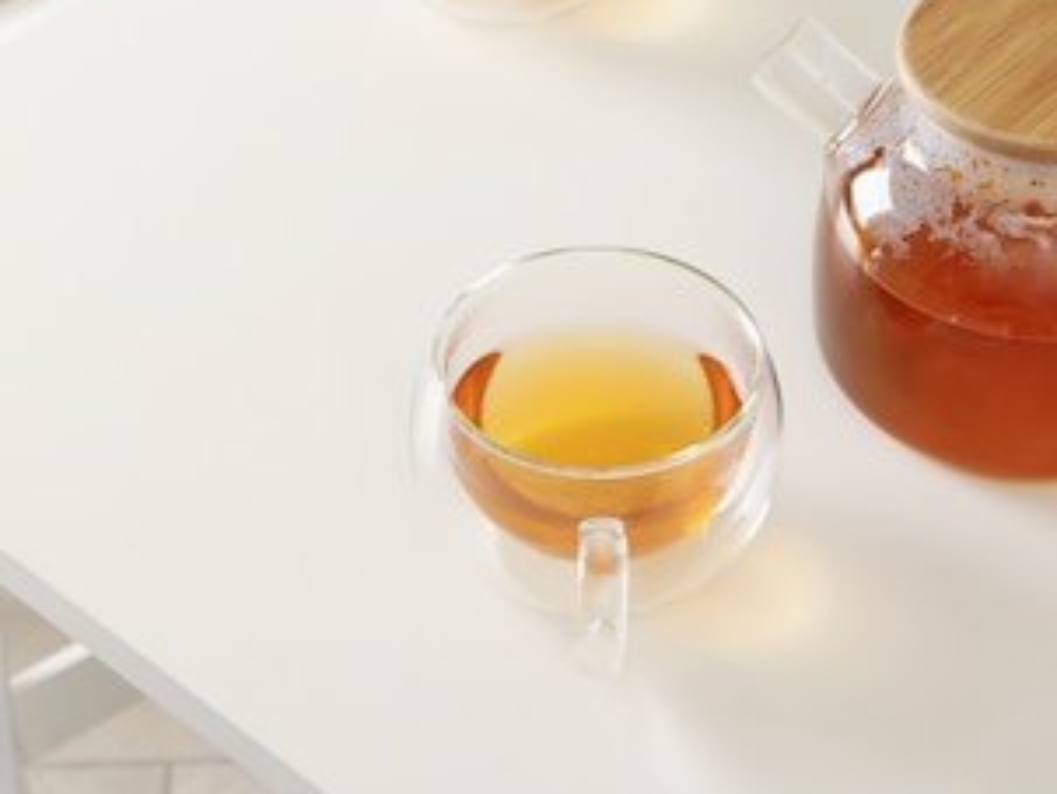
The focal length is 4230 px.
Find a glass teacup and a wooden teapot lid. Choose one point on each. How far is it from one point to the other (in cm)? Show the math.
Glass teacup: at (607, 428), depth ≈ 118.7 cm
Wooden teapot lid: at (1048, 61), depth ≈ 116.2 cm
Gap across the image ≈ 16.0 cm
Depth gap = 118.7 - 116.2 = 2.5 cm
Distance = √(gap across the image² + depth gap²) = √(16.0² + 2.5²) = 16.2 cm
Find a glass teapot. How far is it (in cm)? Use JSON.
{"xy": [1037, 222], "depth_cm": 115.6}
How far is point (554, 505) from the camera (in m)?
1.136
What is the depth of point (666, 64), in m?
1.351
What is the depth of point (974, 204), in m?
1.161
